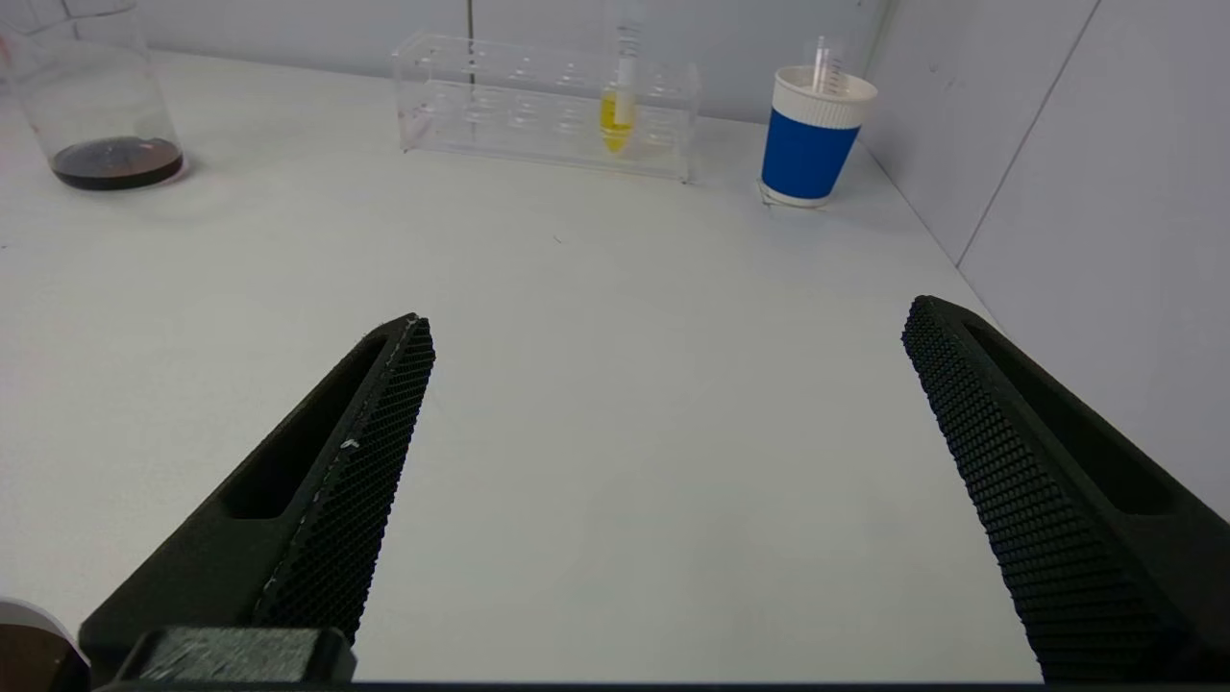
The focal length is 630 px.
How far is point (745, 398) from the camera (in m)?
0.321
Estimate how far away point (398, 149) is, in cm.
50.6
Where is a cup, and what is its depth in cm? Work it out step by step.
Location: (818, 118)
Endpoints: (797, 205), (824, 90)
Span in pixels = sqrt((824 - 797)**2 + (205 - 90)**2) = 118 px
Actual span ~ 9.0 cm
Depth = focal length * actual span / span in pixels = 630 * 9.0 / 118 = 48.1 cm
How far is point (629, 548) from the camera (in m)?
0.245
